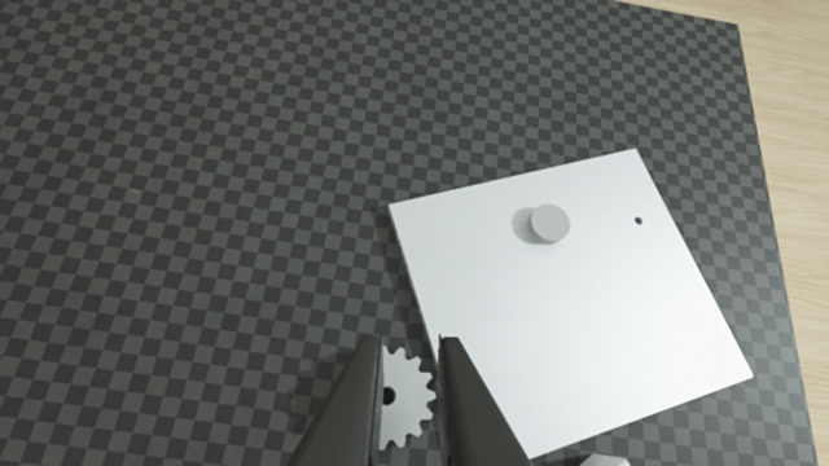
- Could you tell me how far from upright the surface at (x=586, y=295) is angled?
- 90°
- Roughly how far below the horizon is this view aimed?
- 68°
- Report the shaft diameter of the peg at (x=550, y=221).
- 2.7 cm
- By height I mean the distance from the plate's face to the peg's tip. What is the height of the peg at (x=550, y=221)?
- 0.8 cm
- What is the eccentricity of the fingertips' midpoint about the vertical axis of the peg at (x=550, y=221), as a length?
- 15.2 cm
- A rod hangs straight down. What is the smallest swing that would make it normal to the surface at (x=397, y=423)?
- 0°
